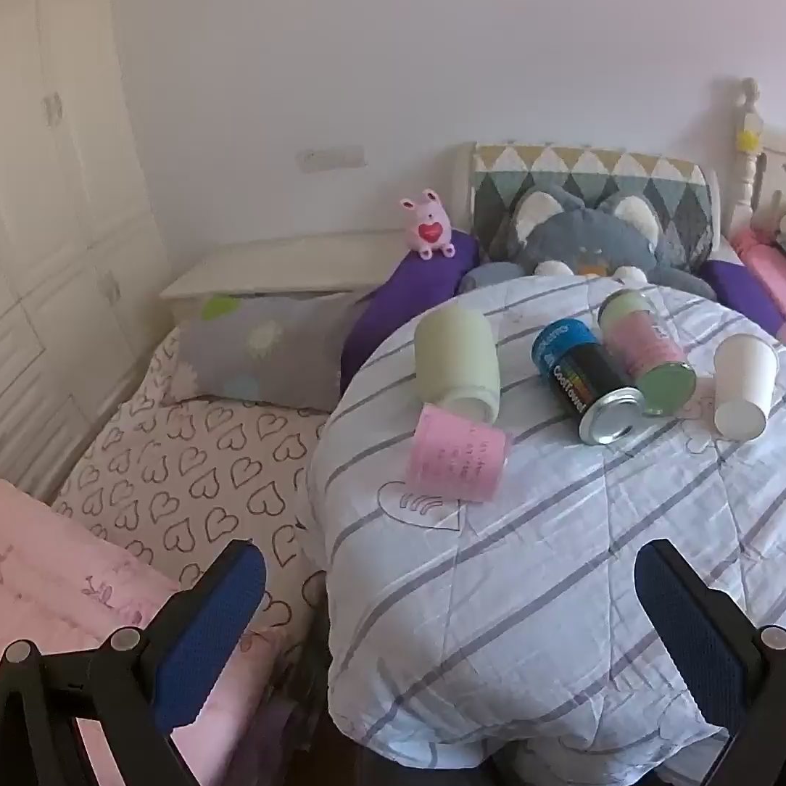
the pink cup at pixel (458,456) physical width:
6.7 cm
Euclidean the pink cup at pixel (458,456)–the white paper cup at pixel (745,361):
28.5 cm
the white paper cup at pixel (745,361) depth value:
35.1 cm
